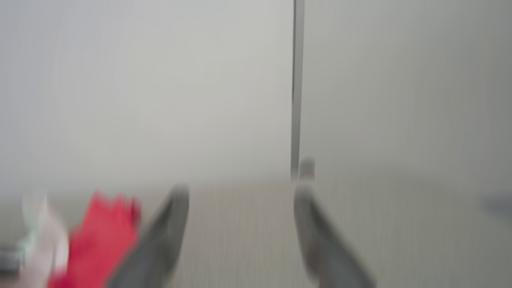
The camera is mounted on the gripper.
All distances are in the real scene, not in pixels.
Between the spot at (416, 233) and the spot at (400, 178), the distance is 148 mm.
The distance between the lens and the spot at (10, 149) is 557 mm.
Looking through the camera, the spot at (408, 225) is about 328 mm away.
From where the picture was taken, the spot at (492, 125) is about 696 mm away.
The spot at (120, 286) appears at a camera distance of 66 mm.
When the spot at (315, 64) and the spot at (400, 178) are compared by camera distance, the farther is the spot at (315, 64).
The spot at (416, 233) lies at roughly 313 mm from the camera.
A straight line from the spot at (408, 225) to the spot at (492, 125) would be 568 mm long.
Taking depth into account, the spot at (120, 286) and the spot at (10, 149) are 718 mm apart.
